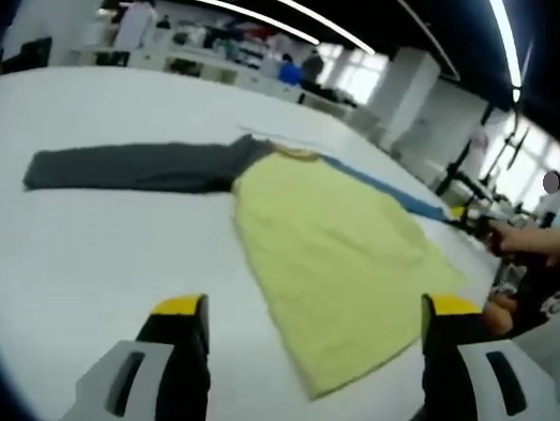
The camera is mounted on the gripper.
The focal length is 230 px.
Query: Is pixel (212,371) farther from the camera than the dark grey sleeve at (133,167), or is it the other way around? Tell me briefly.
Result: The dark grey sleeve at (133,167) is the more distant one.
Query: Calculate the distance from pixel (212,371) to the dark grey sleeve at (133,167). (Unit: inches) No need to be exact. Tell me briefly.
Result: Around 10 inches.
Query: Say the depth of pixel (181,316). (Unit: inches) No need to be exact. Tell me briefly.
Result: I'd say 3 inches.
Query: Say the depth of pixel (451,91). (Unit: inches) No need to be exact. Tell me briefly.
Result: About 129 inches from the camera.
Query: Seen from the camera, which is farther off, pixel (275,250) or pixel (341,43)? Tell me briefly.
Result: Looks like pixel (341,43).
